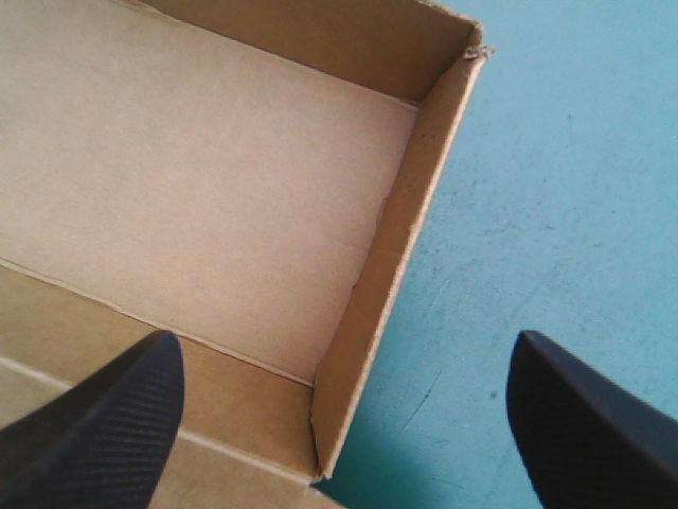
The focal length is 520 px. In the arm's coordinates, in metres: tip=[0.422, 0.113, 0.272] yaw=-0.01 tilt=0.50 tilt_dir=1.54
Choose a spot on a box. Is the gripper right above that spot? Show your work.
Box: at (222, 164)
Spot straight below the gripper: (334, 330)
Offset right in the image ≈ -0.069 m
Offset up in the image ≈ 0.097 m
Image right, in the arm's axes = (cos(yaw), sin(yaw)) = (cos(-0.01), sin(-0.01)) = (1.000, -0.010)
Image up, in the arm's axes = (-sin(yaw), cos(yaw)) = (0.010, 1.000)
Move = offset right · image right + offset up · image up = -0.069 · (1.000, -0.010) + 0.097 · (0.010, 1.000) = (-0.068, 0.098) m
New position = tip + move = (0.422, 0.113) + (-0.068, 0.098) = (0.354, 0.211) m
Distance to move = √((-0.068)² + 0.098²) = 0.119 m
Lined up (within 0.02 m)? 0.119 ≥ 0.02, so no
